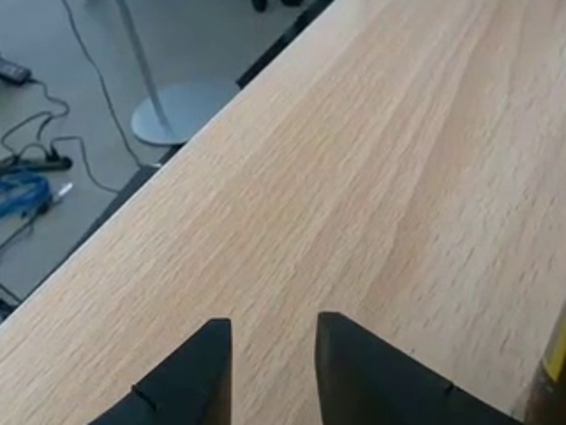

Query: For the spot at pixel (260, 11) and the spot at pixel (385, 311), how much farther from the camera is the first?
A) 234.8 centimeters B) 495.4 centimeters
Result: A
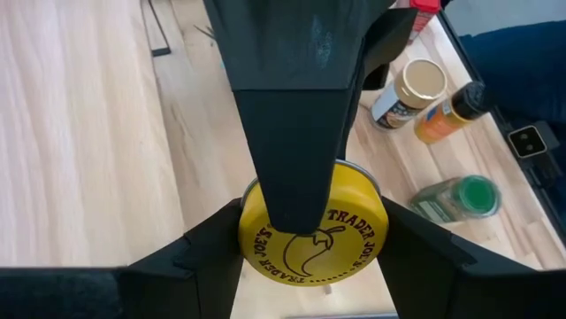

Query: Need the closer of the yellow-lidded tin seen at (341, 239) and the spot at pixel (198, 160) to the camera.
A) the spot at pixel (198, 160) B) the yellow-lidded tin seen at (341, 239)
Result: B
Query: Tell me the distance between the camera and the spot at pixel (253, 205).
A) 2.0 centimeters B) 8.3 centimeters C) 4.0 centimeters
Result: B
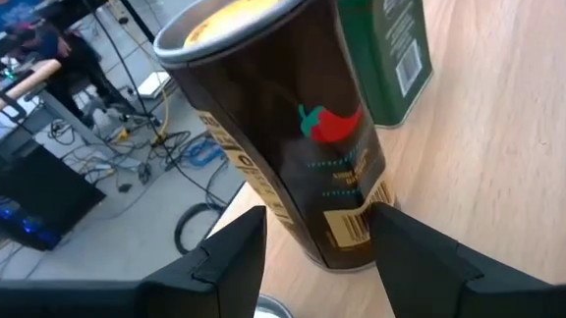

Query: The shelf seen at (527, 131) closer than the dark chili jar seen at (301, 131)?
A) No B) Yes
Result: A
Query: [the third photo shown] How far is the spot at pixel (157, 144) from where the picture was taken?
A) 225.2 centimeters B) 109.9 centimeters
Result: A
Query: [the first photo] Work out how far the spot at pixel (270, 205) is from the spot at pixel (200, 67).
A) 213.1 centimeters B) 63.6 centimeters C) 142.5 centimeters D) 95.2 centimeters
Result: A
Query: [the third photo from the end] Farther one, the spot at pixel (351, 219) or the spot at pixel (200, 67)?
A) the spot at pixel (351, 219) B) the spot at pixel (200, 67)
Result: B
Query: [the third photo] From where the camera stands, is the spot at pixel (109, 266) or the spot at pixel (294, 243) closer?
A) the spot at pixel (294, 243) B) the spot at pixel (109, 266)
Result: A
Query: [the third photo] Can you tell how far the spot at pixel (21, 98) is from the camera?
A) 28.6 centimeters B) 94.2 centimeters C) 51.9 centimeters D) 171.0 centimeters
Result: D
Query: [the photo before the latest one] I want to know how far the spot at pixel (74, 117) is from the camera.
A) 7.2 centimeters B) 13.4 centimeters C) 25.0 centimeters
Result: C
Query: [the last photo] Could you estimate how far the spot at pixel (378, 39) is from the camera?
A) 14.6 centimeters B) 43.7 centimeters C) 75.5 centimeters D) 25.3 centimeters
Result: A
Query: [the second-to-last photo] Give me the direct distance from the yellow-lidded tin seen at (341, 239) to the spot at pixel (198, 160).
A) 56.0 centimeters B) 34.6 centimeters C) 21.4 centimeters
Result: B
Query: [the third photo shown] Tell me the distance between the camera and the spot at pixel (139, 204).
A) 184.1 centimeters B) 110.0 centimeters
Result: A
